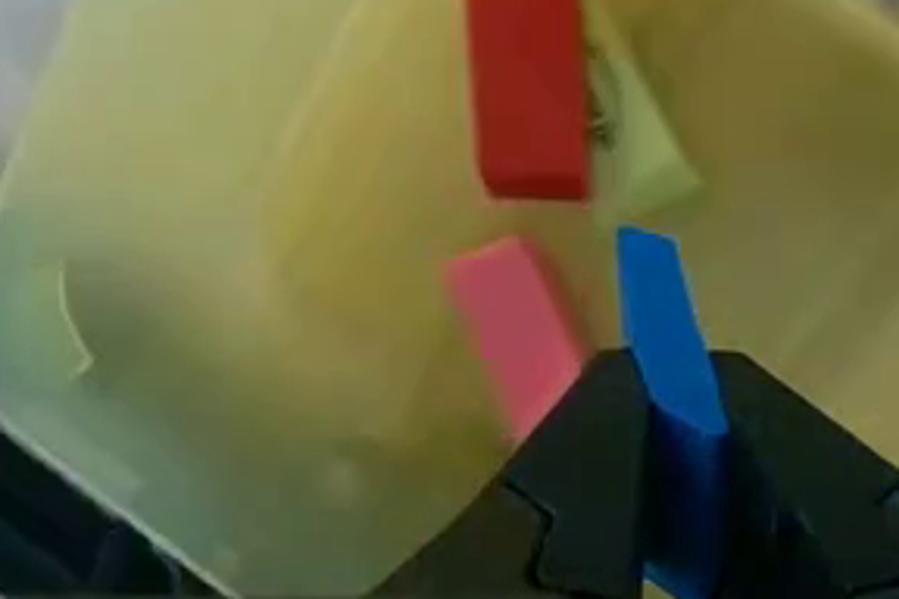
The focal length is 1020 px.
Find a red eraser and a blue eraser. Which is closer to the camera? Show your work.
Red eraser: pixel (525, 57), depth ≈ 17.6 cm
Blue eraser: pixel (666, 363), depth ≈ 9.9 cm
Comparison: 9.9 < 17.6
Closer: blue eraser
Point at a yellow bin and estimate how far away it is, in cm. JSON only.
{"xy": [179, 191], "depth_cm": 22.0}
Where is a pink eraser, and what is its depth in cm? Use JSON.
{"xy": [513, 329], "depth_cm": 19.7}
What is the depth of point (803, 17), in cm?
17.9
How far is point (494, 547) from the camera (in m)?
0.07
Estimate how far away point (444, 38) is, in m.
0.20
